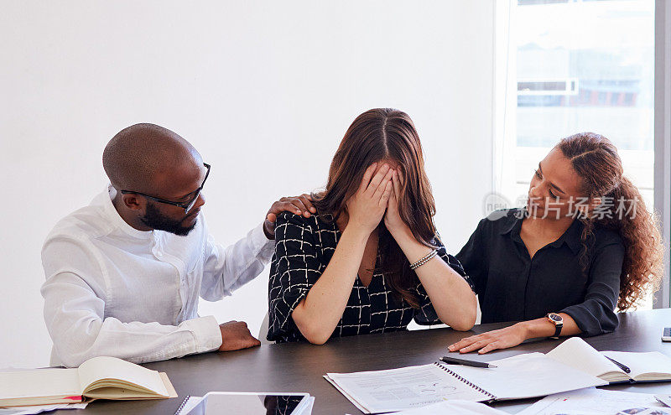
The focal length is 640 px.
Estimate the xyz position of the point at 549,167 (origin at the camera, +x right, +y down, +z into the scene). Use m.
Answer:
(0.71, -0.13, 2.12)

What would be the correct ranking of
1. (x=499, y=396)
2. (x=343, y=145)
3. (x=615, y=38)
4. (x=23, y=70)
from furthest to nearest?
(x=615, y=38), (x=23, y=70), (x=343, y=145), (x=499, y=396)

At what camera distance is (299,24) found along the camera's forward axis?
365 cm

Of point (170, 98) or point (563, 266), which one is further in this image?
point (170, 98)

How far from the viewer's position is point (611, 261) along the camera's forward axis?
203cm

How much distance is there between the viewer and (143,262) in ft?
5.98

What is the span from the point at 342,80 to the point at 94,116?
59.9 inches

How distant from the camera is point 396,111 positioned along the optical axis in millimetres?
1935

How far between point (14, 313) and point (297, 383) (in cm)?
190

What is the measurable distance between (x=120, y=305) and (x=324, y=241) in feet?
1.97

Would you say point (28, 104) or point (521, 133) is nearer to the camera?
point (28, 104)

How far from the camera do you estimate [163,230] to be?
1.81 meters

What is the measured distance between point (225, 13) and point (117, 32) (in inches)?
23.4

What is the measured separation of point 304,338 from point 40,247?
1.58m

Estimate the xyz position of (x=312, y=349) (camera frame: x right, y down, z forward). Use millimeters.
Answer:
(-60, 369, 1674)

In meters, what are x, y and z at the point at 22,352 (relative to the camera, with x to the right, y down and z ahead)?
(-1.37, 0.64, 2.82)

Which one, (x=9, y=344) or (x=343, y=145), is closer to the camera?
(x=343, y=145)

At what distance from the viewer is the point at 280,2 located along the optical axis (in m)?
3.55

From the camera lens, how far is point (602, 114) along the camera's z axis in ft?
14.0

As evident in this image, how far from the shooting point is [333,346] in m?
1.70

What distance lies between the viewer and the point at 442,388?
4.49ft

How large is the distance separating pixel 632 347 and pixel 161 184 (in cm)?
133

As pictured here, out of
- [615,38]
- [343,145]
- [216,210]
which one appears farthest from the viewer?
[615,38]
